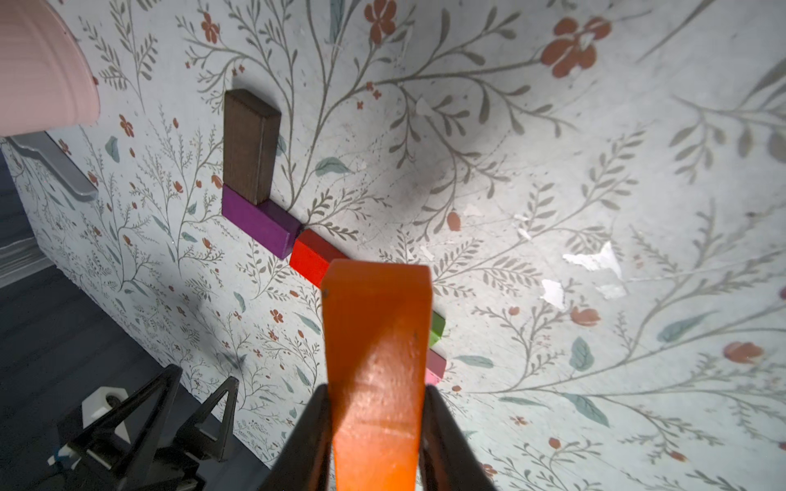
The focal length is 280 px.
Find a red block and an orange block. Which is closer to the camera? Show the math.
Red block: at (315, 253), depth ≈ 19.6 cm
Orange block: at (383, 452), depth ≈ 9.0 cm
Depths: 9.0 < 19.6
Closer: orange block
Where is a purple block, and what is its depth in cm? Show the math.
Position in the image: (266, 222)
Endpoints: (223, 190), (293, 243)
Span in the image = √((293 − 223)² + (243 − 190)²) = 88 px
True span ≈ 6.6 cm
Distance from the camera = focal length × true span ÷ span in the image = 280 × 6.6 ÷ 88 = 21.0 cm
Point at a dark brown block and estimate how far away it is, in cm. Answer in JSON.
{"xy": [252, 120], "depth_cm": 16.5}
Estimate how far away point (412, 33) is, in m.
0.12
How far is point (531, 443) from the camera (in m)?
0.21
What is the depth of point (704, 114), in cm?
9.6
